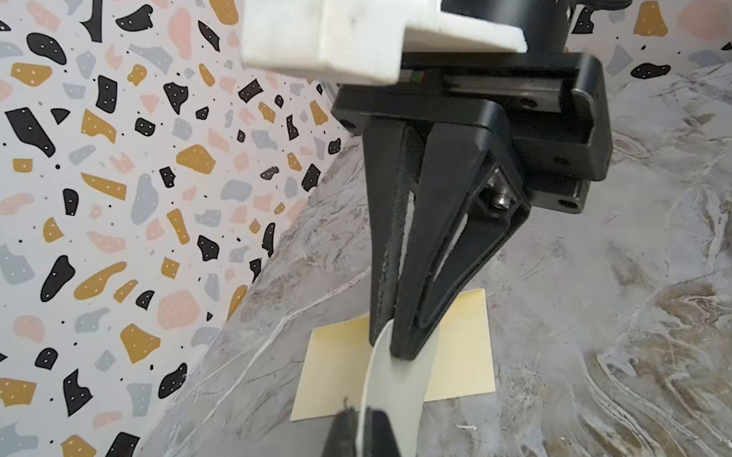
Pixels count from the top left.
* **depth reading for pixel (65, 261):** 52.7 centimetres.
* **which farther pixel (313, 13) or pixel (395, 409):** Pixel (395, 409).
* **front-most of pixel (173, 170), pixel (48, 332):** Pixel (48, 332).
